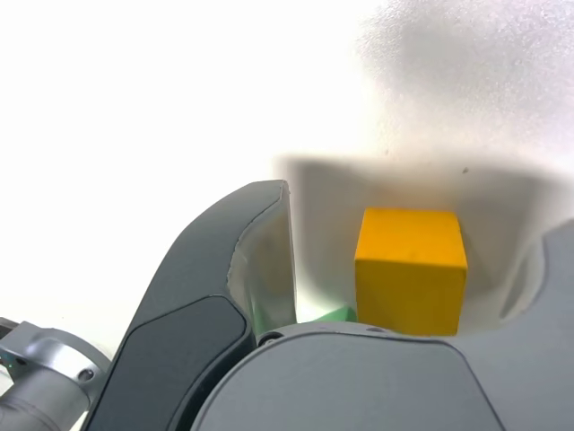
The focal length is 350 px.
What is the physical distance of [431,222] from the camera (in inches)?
5.88

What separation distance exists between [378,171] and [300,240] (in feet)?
0.188

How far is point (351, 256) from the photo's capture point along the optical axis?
184 millimetres

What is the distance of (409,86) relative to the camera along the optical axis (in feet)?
0.442

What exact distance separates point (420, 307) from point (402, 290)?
10 mm

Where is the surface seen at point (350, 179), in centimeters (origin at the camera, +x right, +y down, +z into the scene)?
(3.0, -1.7, 16.2)

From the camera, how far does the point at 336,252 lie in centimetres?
18.5

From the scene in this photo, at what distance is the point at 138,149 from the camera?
0.624ft

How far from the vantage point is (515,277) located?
0.161 metres

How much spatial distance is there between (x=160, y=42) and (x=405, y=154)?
11.9cm

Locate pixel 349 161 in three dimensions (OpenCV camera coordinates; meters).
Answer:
(0.029, -0.025, 0.157)

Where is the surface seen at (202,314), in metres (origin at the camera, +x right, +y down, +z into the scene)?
(-0.017, 0.020, 0.071)

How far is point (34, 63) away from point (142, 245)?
0.382 ft

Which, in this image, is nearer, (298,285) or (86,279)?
(298,285)

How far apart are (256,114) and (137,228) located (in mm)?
115

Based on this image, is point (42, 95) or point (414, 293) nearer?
point (414, 293)

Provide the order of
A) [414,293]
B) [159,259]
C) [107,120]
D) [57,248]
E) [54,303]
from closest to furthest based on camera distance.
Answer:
[414,293] < [107,120] < [159,259] < [57,248] < [54,303]

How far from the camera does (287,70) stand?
0.477 feet

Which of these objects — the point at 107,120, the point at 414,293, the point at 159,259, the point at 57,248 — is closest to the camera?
the point at 414,293

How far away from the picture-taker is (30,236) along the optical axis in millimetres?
262

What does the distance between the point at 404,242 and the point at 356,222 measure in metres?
0.036

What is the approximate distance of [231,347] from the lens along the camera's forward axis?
65 mm

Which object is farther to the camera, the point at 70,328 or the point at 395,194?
the point at 70,328
